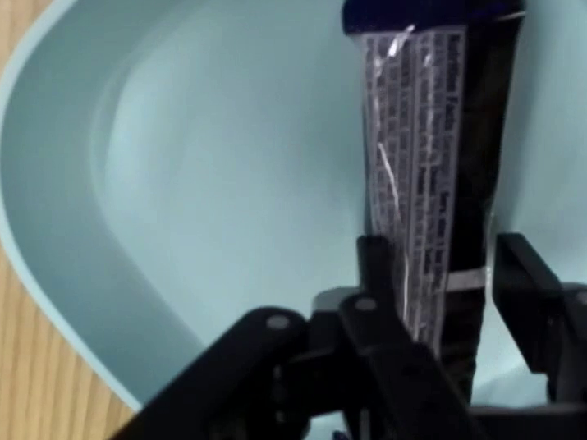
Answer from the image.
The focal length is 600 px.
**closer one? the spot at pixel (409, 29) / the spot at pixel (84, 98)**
spot at pixel (409, 29)

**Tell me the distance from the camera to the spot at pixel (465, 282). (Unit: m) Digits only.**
0.167

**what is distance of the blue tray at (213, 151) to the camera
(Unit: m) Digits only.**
0.184

